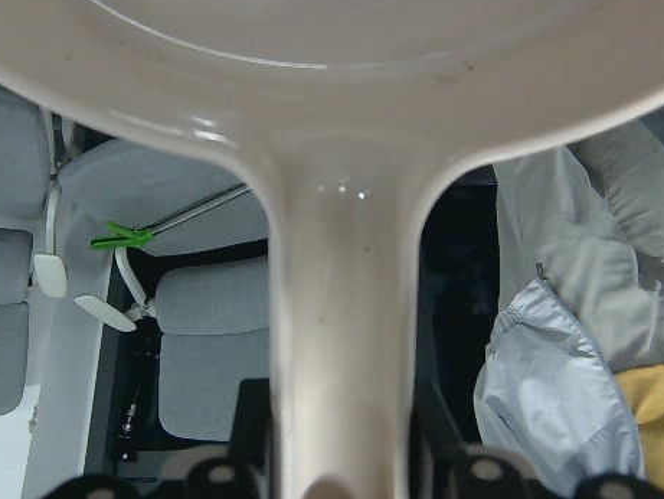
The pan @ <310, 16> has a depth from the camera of 0.178 m.
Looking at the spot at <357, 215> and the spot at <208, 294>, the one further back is the spot at <208, 294>.
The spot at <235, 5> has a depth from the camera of 0.176 m.
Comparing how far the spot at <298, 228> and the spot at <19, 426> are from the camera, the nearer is the spot at <298, 228>.
